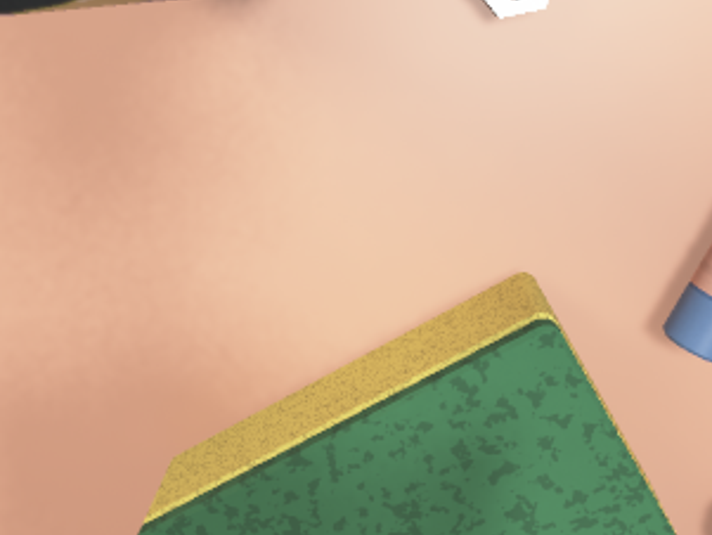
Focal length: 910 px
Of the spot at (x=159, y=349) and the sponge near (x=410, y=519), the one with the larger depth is the spot at (x=159, y=349).
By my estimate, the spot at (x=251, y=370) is 0.22 meters from the camera.
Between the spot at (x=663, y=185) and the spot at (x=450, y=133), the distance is 0.05 meters.
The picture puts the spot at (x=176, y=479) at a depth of 0.21 meters.
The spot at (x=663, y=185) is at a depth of 0.21 meters.
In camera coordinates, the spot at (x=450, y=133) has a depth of 0.20 meters.
